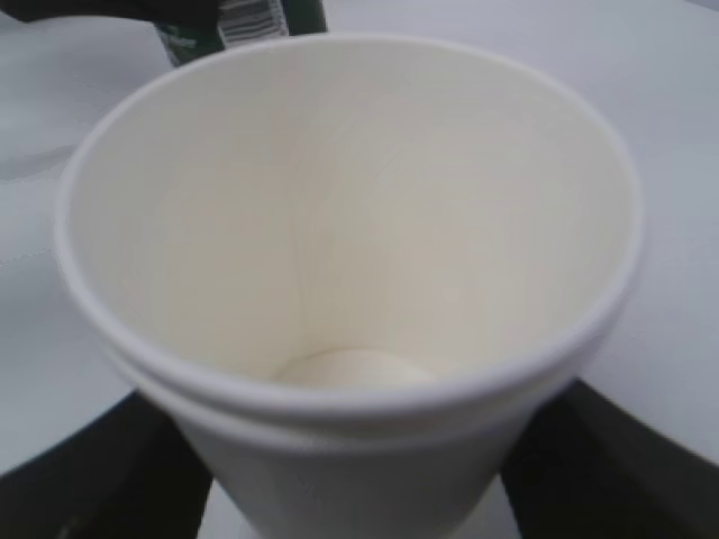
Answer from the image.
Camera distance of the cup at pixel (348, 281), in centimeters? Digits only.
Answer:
14.0
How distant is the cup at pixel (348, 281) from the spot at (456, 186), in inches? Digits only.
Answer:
1.6
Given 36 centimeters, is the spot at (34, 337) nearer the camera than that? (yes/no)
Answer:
Yes
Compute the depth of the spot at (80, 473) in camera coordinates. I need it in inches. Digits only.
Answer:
2.7
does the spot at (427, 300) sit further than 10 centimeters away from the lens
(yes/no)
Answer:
Yes
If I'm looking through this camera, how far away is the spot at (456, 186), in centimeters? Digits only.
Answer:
11.4
